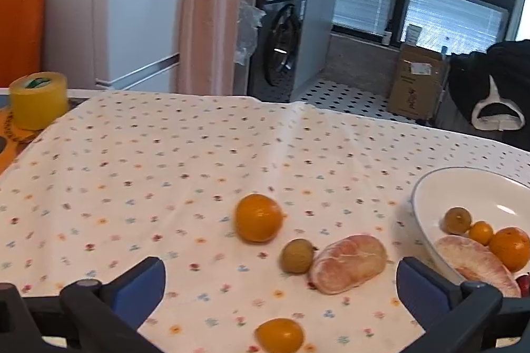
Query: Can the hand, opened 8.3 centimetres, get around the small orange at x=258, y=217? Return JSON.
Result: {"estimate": true}
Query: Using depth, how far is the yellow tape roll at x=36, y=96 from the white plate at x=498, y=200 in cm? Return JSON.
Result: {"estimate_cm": 54.2}
